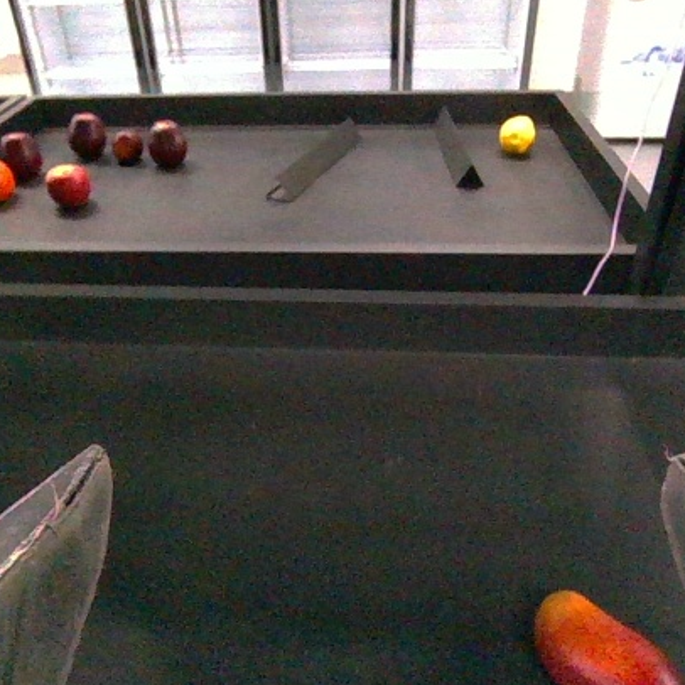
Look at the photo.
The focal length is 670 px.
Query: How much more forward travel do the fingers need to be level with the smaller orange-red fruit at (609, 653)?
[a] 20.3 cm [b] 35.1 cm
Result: [a]
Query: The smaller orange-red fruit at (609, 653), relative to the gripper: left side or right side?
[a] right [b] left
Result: [a]
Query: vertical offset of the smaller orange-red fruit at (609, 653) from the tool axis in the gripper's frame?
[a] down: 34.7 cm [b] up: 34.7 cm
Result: [a]
